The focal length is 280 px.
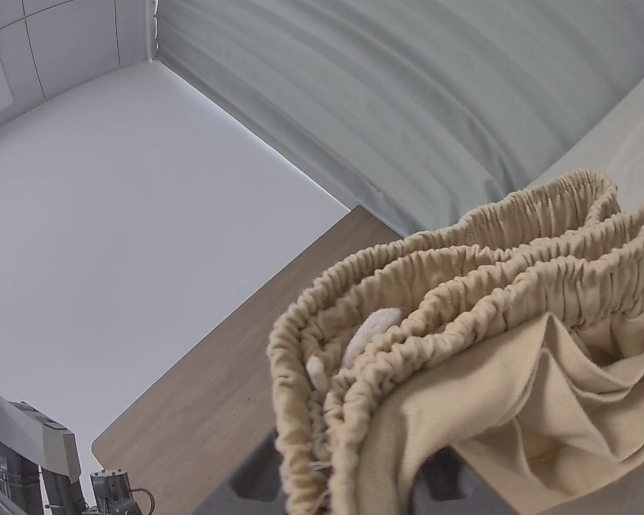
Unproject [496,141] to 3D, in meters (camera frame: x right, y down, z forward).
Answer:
(0.622, -0.421, 0.845)

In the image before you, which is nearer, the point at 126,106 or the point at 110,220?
the point at 110,220

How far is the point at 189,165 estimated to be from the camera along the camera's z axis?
1341mm

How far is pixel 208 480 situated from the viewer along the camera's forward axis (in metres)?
0.69

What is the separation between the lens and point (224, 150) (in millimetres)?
1455

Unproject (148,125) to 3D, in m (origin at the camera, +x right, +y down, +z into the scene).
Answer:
(-1.038, -0.767, 1.425)

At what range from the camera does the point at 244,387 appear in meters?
0.87

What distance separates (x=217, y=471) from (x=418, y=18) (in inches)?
62.34

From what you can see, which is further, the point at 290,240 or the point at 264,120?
the point at 264,120

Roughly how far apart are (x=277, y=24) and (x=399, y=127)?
2.481ft

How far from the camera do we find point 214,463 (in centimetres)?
71.9

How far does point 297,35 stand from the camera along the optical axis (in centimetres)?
103.3

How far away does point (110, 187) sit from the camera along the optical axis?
3.806 ft

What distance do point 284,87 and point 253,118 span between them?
312 mm

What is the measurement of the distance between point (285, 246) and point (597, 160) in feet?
3.76

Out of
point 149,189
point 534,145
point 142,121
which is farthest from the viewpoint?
point 142,121

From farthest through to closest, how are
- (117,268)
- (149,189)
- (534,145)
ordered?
1. (149,189)
2. (117,268)
3. (534,145)

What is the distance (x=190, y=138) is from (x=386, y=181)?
43.84 inches

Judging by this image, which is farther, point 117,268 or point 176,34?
point 176,34

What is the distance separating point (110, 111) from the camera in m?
1.42

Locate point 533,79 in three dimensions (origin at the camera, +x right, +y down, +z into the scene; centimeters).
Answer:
(64.2, -55.3, 62.2)

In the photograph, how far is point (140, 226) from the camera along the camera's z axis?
110.8 cm

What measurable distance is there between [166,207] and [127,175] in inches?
12.57
